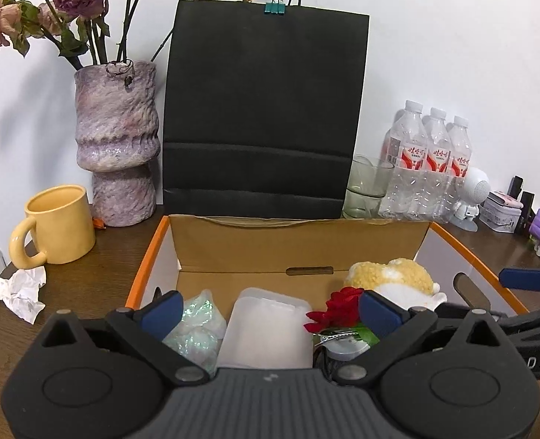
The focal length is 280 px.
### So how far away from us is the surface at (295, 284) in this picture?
30.5 cm from the camera.

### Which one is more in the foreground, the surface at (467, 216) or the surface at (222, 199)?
The surface at (222, 199) is closer.

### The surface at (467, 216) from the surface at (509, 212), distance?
Somewhere around 14.0 cm.

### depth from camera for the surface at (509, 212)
It's about 48.7 cm away.

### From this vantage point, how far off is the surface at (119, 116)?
About 30.3 cm from the camera.

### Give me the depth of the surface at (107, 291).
26.0 cm.

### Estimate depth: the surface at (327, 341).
The depth is 18.0 cm.

